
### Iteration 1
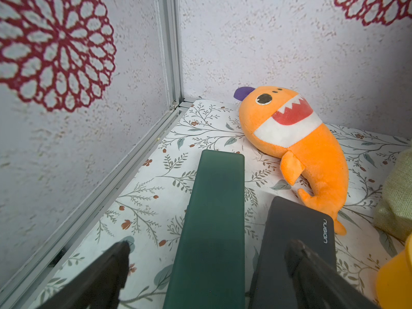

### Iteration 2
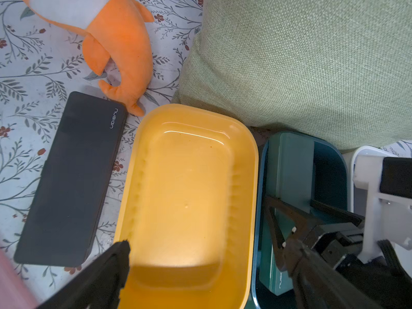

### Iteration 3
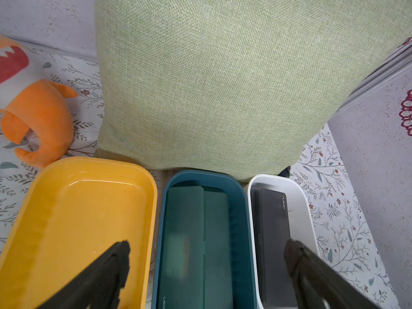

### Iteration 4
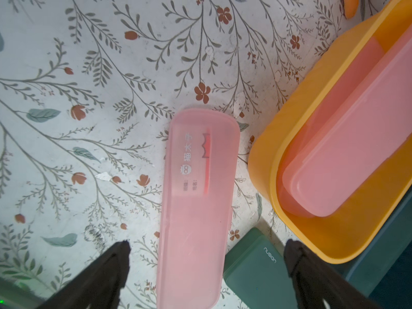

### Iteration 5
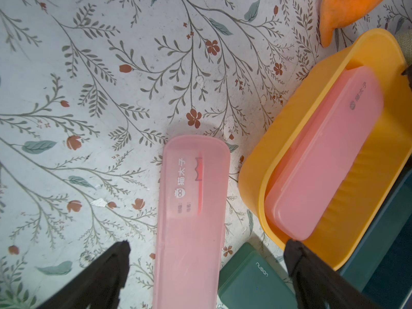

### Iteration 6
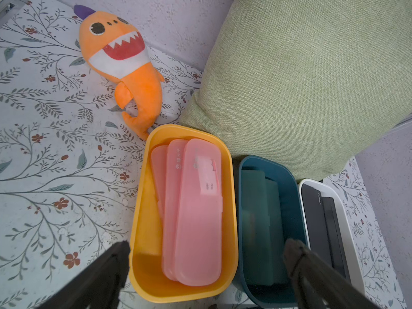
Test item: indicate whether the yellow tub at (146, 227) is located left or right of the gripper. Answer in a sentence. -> In the photo, the yellow tub at (146, 227) is found to the left of the gripper.
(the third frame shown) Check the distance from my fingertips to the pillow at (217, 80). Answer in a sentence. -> The gap from the gripper tips to the pillow at (217, 80) is around 16.6 centimeters.
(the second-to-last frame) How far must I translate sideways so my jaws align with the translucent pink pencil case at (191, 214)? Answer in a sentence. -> The sideways correction needed to align the end effector with the translucent pink pencil case at (191, 214) is 2.3 centimeters left.
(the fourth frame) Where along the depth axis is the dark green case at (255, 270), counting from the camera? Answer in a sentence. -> Seen from the camera, the dark green case at (255, 270) lies at a depth of 19.8 centimeters.
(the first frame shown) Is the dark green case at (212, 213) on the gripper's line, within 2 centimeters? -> No.
